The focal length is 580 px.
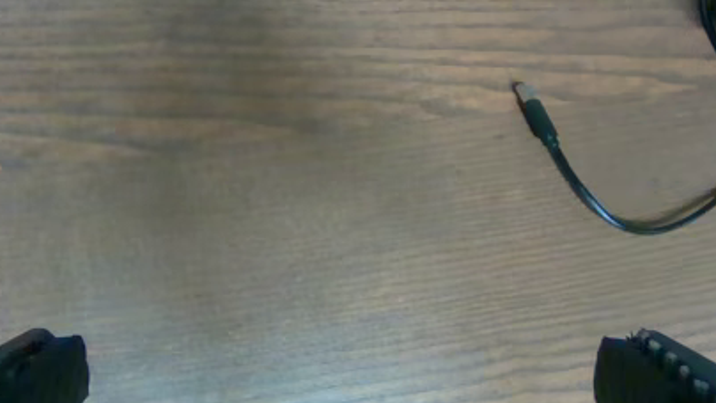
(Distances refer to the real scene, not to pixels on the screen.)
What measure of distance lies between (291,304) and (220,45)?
0.520 ft

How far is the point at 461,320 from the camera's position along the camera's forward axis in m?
0.337

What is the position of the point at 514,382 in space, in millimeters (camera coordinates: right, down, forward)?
(89, 102, 335)

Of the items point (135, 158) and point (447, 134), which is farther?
point (447, 134)

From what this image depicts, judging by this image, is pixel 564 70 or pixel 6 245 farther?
pixel 564 70

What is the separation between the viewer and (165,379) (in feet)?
0.976

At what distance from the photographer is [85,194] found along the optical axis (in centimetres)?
30.7

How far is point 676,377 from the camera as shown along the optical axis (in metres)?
0.081

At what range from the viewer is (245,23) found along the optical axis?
0.347m

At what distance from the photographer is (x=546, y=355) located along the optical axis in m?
0.342

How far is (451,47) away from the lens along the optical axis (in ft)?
1.224

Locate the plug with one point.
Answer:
(532, 110)

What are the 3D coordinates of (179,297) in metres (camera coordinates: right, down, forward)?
(-0.094, 0.050, 0.307)

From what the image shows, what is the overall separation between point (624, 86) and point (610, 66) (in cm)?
1.7

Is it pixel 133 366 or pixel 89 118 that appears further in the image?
pixel 89 118

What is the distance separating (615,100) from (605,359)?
0.337 metres

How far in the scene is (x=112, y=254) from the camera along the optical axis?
0.997 ft

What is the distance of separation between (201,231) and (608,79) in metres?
0.288
